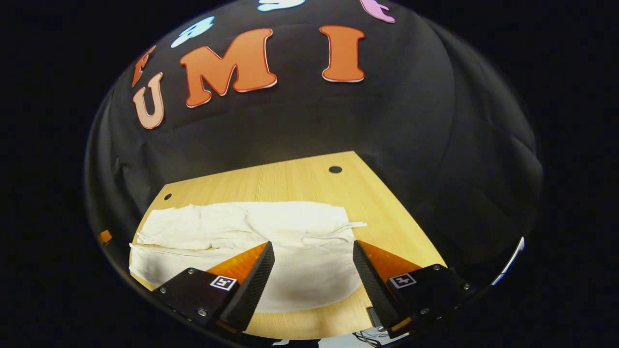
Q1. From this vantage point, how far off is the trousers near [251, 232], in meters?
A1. Depth: 0.390 m.

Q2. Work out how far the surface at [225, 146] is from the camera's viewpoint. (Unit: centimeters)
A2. Its depth is about 54.9 cm.

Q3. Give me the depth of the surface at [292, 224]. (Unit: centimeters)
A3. 40.1 cm, roughly.

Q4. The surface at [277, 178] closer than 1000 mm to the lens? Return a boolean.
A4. True

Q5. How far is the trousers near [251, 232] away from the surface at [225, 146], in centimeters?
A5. I'd say 39.7 cm.

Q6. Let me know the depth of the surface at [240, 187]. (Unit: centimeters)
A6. 59.4 cm, roughly.

